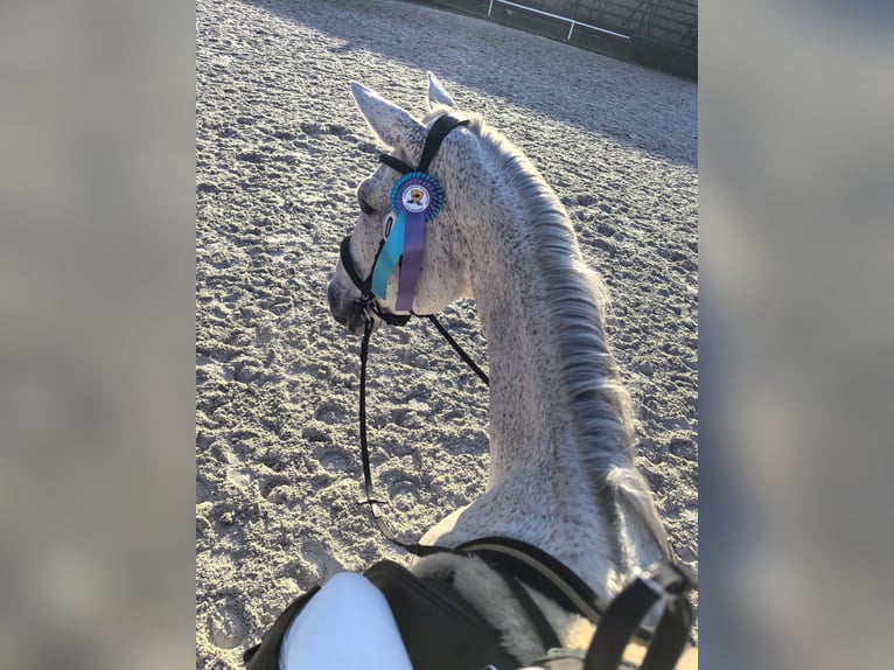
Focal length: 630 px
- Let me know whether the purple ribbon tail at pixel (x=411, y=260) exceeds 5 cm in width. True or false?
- False
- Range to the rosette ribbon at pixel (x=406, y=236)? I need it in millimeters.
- 1215 mm
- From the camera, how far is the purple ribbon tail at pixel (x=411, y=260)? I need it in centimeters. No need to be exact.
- 124 cm
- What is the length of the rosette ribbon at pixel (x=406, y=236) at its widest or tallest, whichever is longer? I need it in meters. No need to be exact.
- 0.26 m
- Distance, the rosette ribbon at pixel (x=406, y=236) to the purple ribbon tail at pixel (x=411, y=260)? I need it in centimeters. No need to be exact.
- 5 cm
